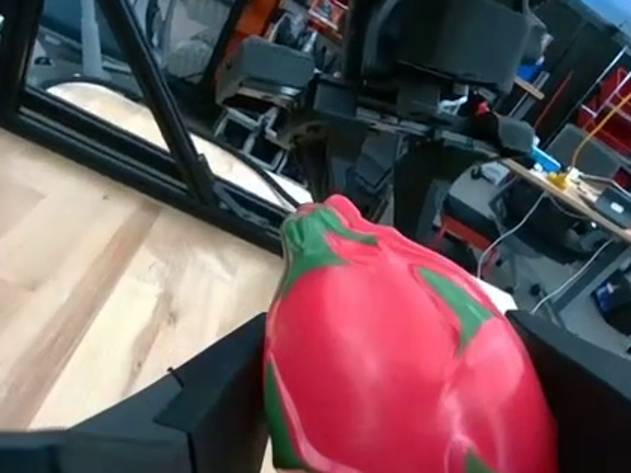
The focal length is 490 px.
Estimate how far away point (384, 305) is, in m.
0.074
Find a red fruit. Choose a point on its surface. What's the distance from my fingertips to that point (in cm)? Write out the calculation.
Where the fingertips would meet: pixel (390, 331), depth: about 10.9 cm
Red fruit: pixel (413, 428), depth: about 6.7 cm
Ahead = object depth - fingertip depth = 6.7 - 10.9 = -4.2 cm
Right of the fingertips: about -0.1 cm
Down from the fingertips: about 0.6 cm
Straight-line distance = sqrt(ahead^2 + right^2 + down^2) = sqrt((-4.2)^2 + (-0.1)^2 + 0.6^2) = 4.2 cm
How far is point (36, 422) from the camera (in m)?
0.297
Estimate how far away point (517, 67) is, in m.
0.227
